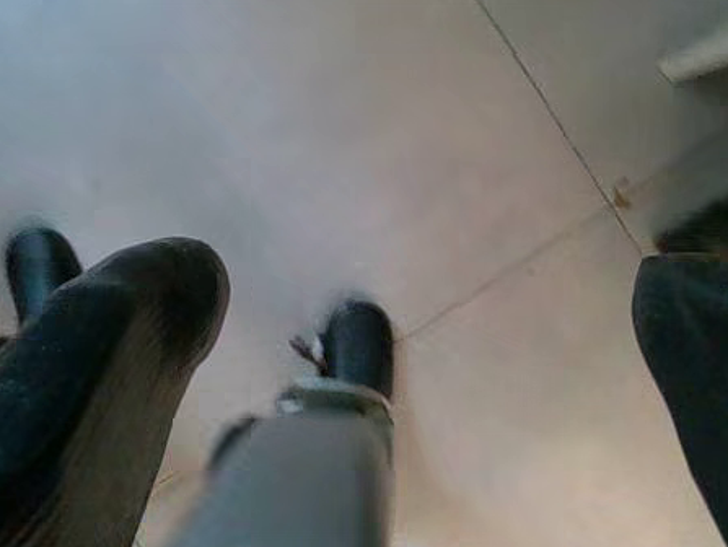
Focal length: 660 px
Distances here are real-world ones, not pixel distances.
- Kindly provide the distance between the point at (391, 83) and the point at (230, 83). Roughly is fine.
- About 15 centimetres.
- What's the camera's distance to the point at (507, 292)? Roughly is fine.
- About 65 centimetres.
- Less than 130 centimetres between the lens and the point at (411, 121)? (yes/no)
- Yes.
- Depth of the point at (391, 83) from the viewer? Roughly is fine.
- About 61 centimetres.
- Could you check if the point at (264, 140) is closer to the camera than 30 centimetres? (yes/no)
- No.
- Can you tell how far the point at (54, 129) is from the camera? Roughly is fine.
- About 61 centimetres.
- Camera-to-point at (613, 272) range? Roughly is fine.
- About 65 centimetres.
